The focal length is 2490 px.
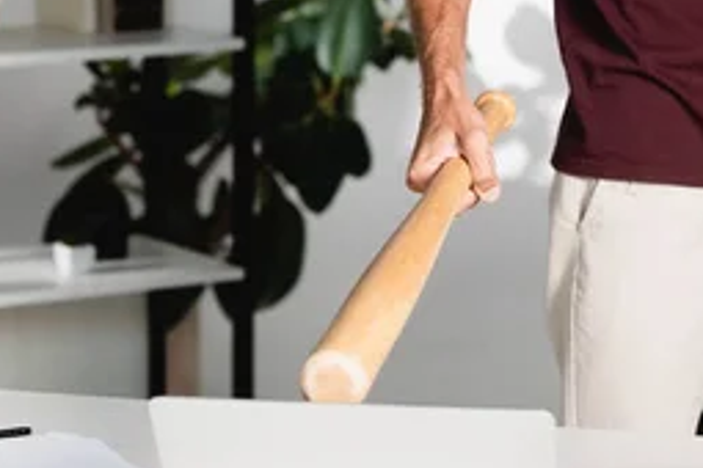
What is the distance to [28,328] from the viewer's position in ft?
14.2

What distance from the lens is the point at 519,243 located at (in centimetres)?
545

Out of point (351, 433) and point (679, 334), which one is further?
point (679, 334)

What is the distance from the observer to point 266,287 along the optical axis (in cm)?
459

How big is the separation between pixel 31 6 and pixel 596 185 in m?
2.19

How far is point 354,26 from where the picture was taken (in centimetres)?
449

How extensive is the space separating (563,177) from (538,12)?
2851 mm

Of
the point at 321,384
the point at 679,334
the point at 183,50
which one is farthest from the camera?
the point at 183,50

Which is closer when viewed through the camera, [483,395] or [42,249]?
[42,249]

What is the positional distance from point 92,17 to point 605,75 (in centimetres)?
189

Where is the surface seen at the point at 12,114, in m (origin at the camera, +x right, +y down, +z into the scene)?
(-0.73, -0.26, 5.37)

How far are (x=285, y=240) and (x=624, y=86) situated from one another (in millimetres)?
2093

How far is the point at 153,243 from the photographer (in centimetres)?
455

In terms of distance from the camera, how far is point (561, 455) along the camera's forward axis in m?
2.21

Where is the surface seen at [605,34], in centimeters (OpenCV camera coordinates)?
(26, -20, 254)

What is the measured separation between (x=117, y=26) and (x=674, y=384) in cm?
195

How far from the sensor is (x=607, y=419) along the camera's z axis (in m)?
2.58

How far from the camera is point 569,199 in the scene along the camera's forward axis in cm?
259

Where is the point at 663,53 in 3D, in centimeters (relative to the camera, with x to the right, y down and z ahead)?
(31, -18, 251)

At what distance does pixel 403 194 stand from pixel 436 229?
377 cm

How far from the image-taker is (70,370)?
4.43 meters

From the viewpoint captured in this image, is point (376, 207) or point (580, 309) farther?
point (376, 207)

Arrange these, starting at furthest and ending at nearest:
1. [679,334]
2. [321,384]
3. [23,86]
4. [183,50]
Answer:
[23,86] > [183,50] > [679,334] > [321,384]
